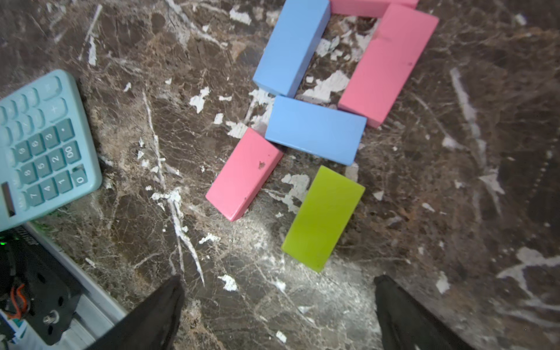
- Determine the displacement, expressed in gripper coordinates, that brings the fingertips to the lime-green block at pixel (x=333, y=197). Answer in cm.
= 3.4 to the right / 2.0 up / 4.3 forward
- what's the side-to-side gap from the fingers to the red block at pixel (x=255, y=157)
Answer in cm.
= 1.7 to the left
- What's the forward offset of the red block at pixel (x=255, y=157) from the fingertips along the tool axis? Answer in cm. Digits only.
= 6.6
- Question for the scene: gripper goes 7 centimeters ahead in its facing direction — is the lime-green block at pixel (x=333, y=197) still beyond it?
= No.
